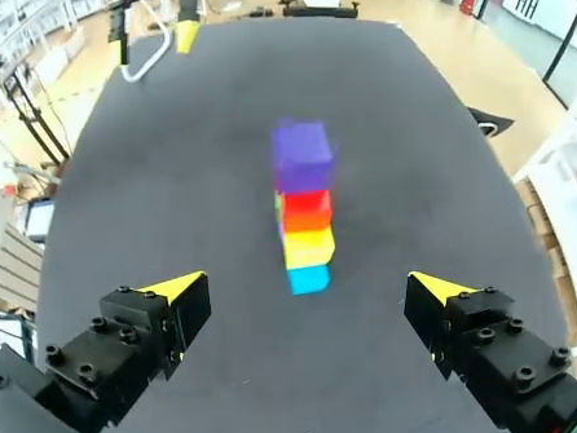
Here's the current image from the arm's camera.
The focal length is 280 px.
Input: Camera-to-pixel (476,91) range (m)? Reply in plain English.
Output: 1.54 m, roughly.
Input: Which one is deeper in the image, pixel (399,21) or pixel (481,73)? Reply in plain English.
Output: Pixel (399,21), by depth.
Input: What's the distance from my viewpoint to pixel (230,160) (m)? Reply in plain English.
Output: Roughly 0.32 m from the viewpoint.
Input: Compute the depth of pixel (470,53) in camera coordinates. [m] Reply in plain English.
Output: The depth is 1.82 m.
Input: Judging by depth only, is pixel (375,1) nearer to the viewer than pixel (427,122)?
Output: no
Input: Work out how far pixel (481,73) is from pixel (375,1). [m] Reply in plain English.
Output: That's roughly 1.54 m.
